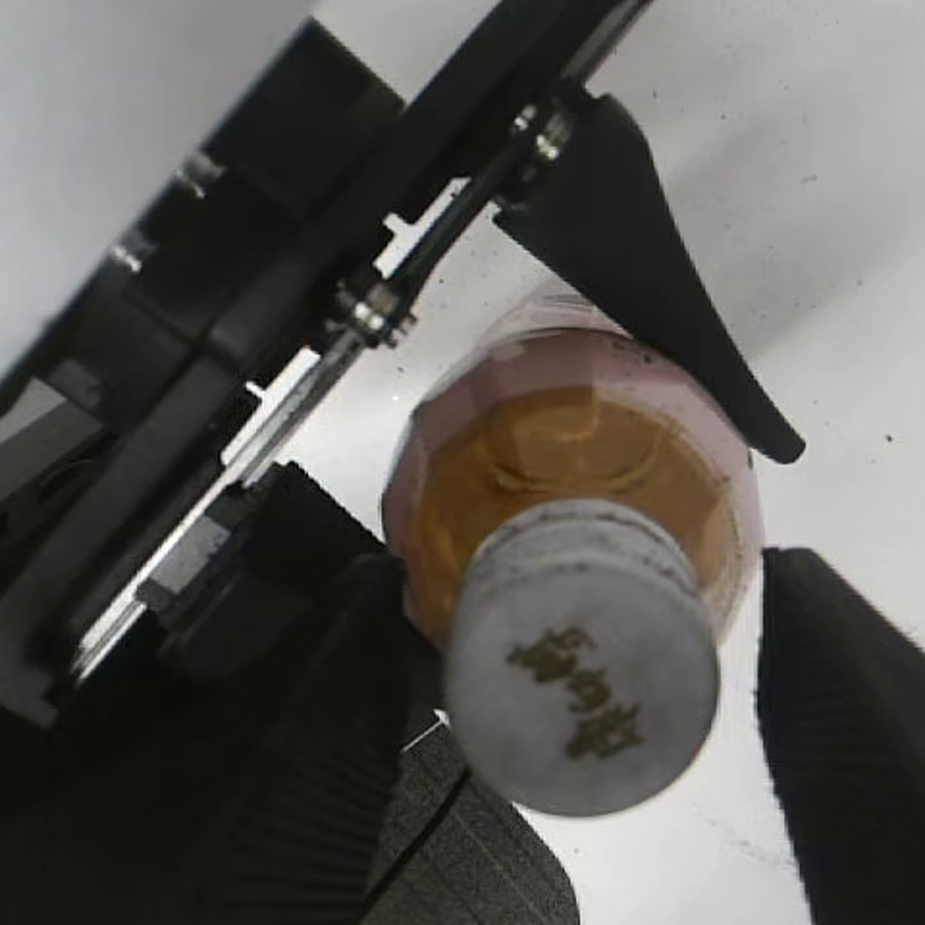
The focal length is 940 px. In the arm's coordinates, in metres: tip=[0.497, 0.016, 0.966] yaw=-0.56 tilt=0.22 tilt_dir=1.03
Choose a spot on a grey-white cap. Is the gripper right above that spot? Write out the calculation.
Grey-white cap: pixel (582, 683)
Spot straight below the gripper: (587, 625)
Offset right in the image: about -0.001 m
Offset up in the image: about 0.003 m
Image right, in the arm's axes = (cos(yaw), sin(yaw)) = (cos(-0.56), sin(-0.56)) = (0.847, -0.531)
Image up, in the arm's axes = (-sin(yaw), cos(yaw)) = (0.531, 0.847)
Move = offset right * image right + offset up * image up = -0.001 * (0.847, -0.531) + 0.003 * (0.531, 0.847) = (0.001, 0.003) m
Target = tip + move = (0.497, 0.016) + (0.001, 0.003) = (0.498, 0.019) m
Distance to move = sqrt(0.001^2 + 0.003^2) = 0.003 m
Lined up (within 0.02 m)? 0.003 < 0.02, so yes
